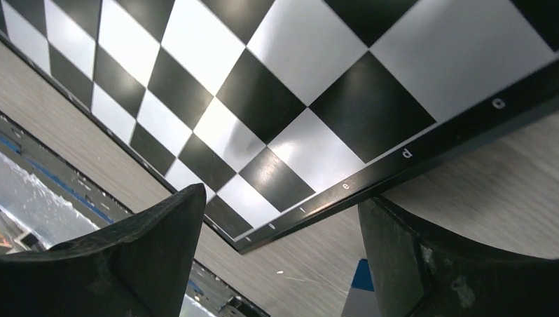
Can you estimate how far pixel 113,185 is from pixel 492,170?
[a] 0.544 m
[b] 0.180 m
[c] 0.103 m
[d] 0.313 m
d
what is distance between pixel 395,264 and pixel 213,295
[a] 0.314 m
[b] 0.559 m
a
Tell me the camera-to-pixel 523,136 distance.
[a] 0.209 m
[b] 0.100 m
b
